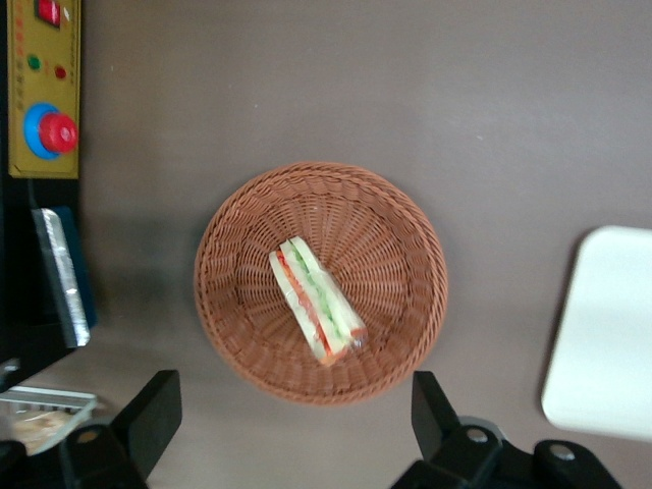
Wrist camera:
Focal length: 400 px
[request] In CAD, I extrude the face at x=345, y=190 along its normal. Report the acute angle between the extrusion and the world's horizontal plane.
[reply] 31 deg
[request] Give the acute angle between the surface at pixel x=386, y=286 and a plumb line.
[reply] 85 deg
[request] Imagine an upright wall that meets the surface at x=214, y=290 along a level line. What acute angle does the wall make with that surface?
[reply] 29 deg
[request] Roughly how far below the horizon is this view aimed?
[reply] 78 deg
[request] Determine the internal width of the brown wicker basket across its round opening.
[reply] 27.2 centimeters
